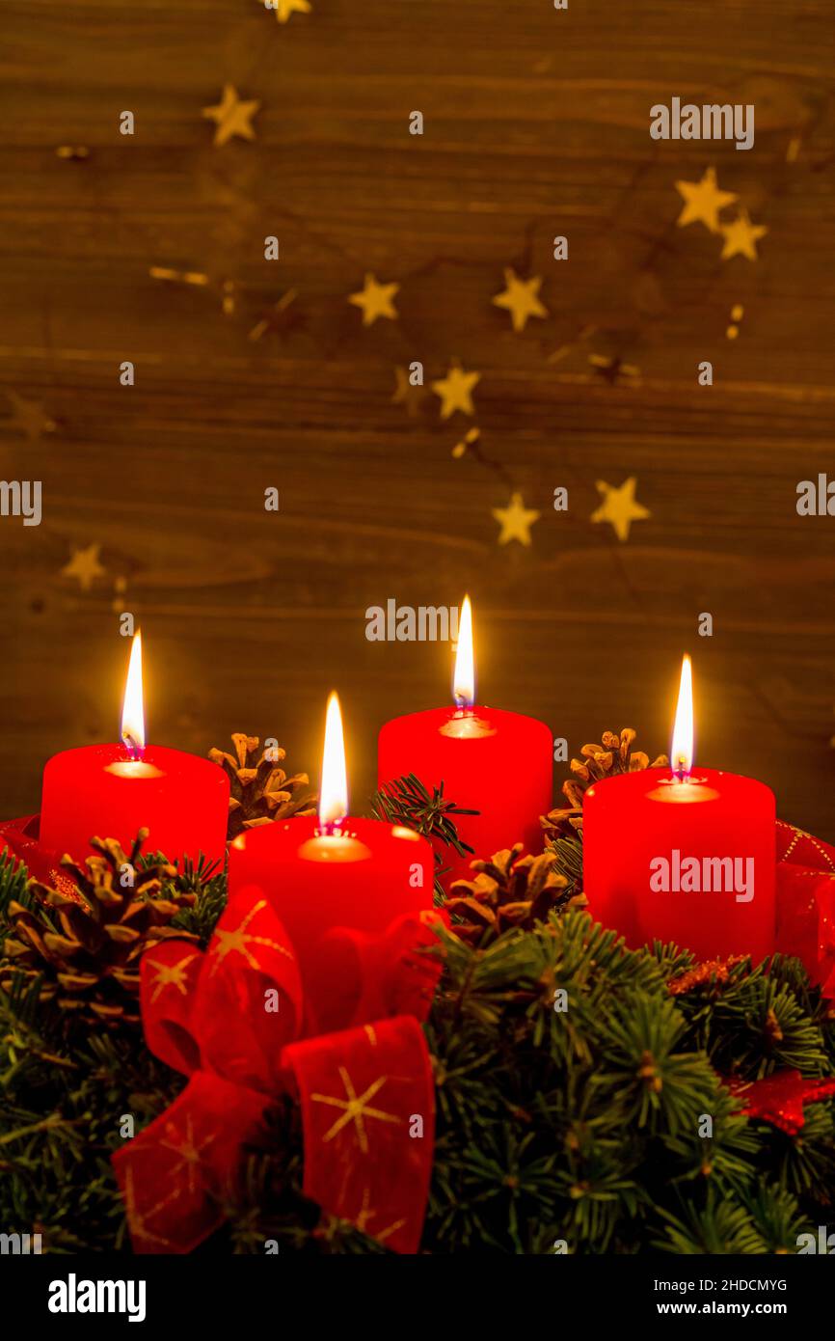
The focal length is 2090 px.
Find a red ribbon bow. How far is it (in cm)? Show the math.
Location: (268, 1059)
Edge pixels: (129, 1220), (437, 920)
Apparent size = sqrt((437 - 129)**2 + (1220 - 920)**2) = 430 px
Actual size ~ 12.3 cm
Distance = focal length * actual size / apparent size = 2090 * 12.3 / 430 = 59.8 cm
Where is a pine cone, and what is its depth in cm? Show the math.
Location: (507, 894)
Edge pixels: (447, 912), (563, 876)
Apparent size = sqrt((563 - 447)**2 + (912 - 876)**2) = 121 px
Actual size ~ 3.8 cm
Distance = focal length * actual size / apparent size = 2090 * 3.8 / 121 = 65.6 cm
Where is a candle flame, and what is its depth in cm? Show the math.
Location: (333, 770)
Edge pixels: (332, 828), (334, 694)
Apparent size = sqrt((334 - 332)**2 + (828 - 694)**2) = 134 px
Actual size ~ 4.2 cm
Distance = focal length * actual size / apparent size = 2090 * 4.2 / 134 = 65.5 cm
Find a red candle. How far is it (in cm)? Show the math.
Location: (332, 876)
Edge pixels: (320, 1026), (334, 694)
Apparent size = sqrt((334 - 320)**2 + (1026 - 694)**2) = 332 px
Actual size ~ 9.9 cm
Distance = focal length * actual size / apparent size = 2090 * 9.9 / 332 = 62.3 cm
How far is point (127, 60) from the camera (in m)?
0.99
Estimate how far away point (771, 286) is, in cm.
99.8
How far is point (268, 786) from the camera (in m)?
0.82
